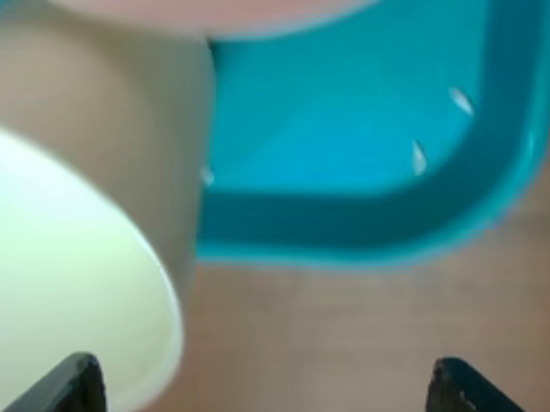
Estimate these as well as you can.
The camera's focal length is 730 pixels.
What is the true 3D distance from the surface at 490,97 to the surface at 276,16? 7.7 centimetres
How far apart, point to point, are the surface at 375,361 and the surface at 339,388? 2.0 centimetres
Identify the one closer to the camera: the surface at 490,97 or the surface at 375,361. The surface at 490,97
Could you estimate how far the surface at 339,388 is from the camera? 27.3 centimetres
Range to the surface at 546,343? 24.3 centimetres
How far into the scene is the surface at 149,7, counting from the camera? 13.0 centimetres
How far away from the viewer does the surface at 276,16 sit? 12.6 centimetres
